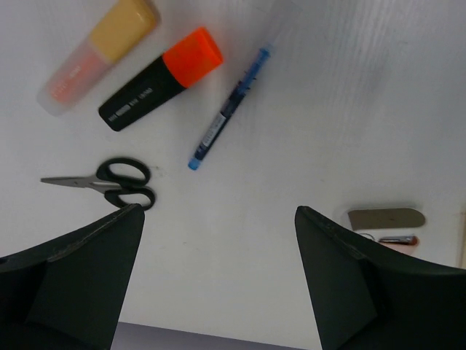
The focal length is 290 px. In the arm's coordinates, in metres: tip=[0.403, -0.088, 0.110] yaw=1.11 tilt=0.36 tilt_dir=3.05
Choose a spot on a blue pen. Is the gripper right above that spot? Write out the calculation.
Blue pen: pixel (243, 87)
Where the gripper would land: (239, 139)
Gap right in the picture ≈ 0.003 m
Gap up in the picture ≈ 0.044 m
Picture right, in the arm's axes = (cos(yaw), sin(yaw)) = (cos(1.11), sin(1.11)) = (0.445, 0.896)
Picture up, in the arm's axes = (-sin(yaw), cos(yaw)) = (-0.896, 0.445)
Move = gap right × picture right + gap up × picture up = 0.003 × (0.445, 0.896) + 0.044 × (-0.896, 0.445) = (-0.038, 0.022) m
Target = tip + move = (0.403, -0.088) + (-0.038, 0.022) = (0.365, -0.066) m
Length of the move = √((-0.038)² + 0.022²) = 0.044 m
Lined up (within 0.02 m)? 0.044 ≥ 0.02, so no
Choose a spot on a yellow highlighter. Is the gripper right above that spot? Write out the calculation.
Yellow highlighter: pixel (129, 20)
Where the gripper would land: (239, 139)
Gap right in the picture ≈ -0.068 m
Gap up in the picture ≈ 0.086 m
Picture right, in the arm's axes = (cos(yaw), sin(yaw)) = (cos(1.11), sin(1.11)) = (0.445, 0.896)
Picture up, in the arm's axes = (-sin(yaw), cos(yaw)) = (-0.896, 0.445)
Move = gap right × picture right + gap up × picture up = -0.068 × (0.445, 0.896) + 0.086 × (-0.896, 0.445) = (-0.107, -0.023) m
Target = tip + move = (0.403, -0.088) + (-0.107, -0.023) = (0.296, -0.111) m
Length of the move = √((-0.107)² + (-0.023)²) = 0.109 m
Lined up (within 0.02 m)? 0.109 ≥ 0.02, so no
